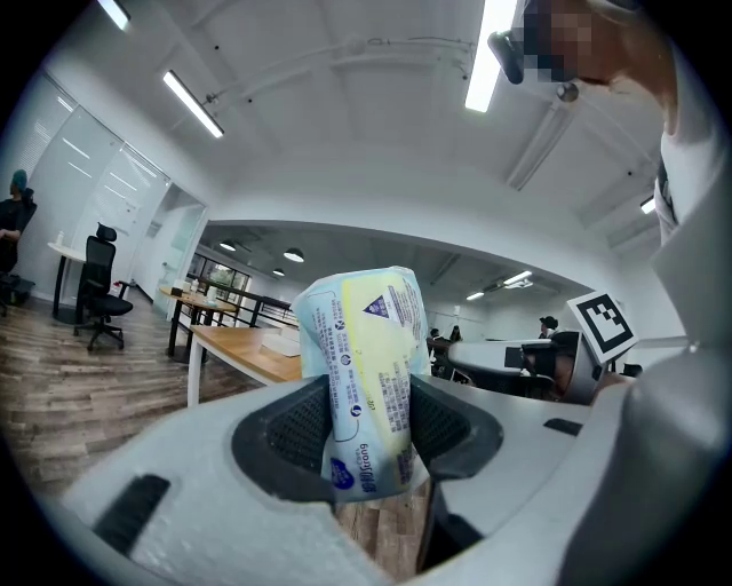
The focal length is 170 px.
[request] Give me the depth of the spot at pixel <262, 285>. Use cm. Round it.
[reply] 685 cm or so.
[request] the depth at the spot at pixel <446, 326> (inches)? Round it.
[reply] 264 in from the camera.
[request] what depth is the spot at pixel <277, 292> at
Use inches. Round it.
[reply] It's roughly 290 in from the lens.
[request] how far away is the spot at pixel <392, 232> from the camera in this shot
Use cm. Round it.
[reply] Roughly 202 cm from the viewpoint.
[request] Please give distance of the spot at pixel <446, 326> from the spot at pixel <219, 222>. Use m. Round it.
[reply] About 7.94 m, straight-line.
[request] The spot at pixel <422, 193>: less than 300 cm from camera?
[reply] yep
